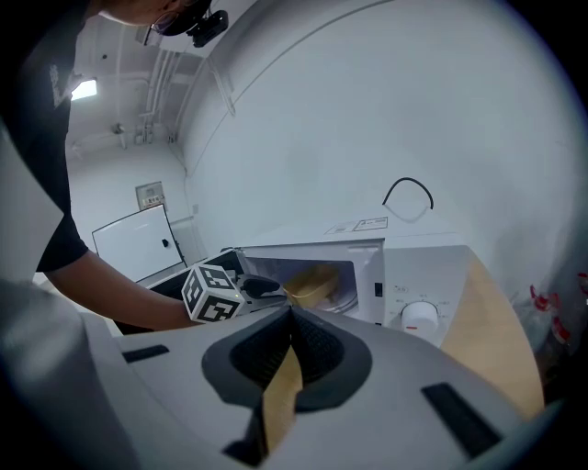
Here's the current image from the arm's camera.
| farther from viewpoint the spot at (179, 194) vs the container at (316, 283) | the spot at (179, 194) |
| deeper object, the spot at (206, 261) vs the spot at (217, 117) | the spot at (217, 117) |
| nearer of the spot at (408, 323) and the spot at (173, 217) | the spot at (408, 323) |
| Euclidean the container at (316, 283)–the spot at (260, 142) | 949mm |
| viewer distance to the spot at (247, 256) | 334mm |
| the spot at (206, 261) to the spot at (173, 217) straight line | 2225mm |
| the spot at (260, 142) distance from viewpoint | 839mm |
